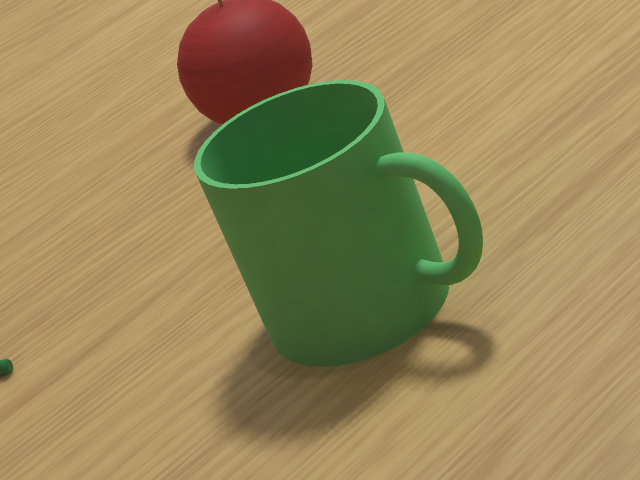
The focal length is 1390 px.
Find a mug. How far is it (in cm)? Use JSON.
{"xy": [333, 222], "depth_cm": 55.8}
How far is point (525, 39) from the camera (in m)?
0.805
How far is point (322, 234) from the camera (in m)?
0.559
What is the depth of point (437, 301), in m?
0.601
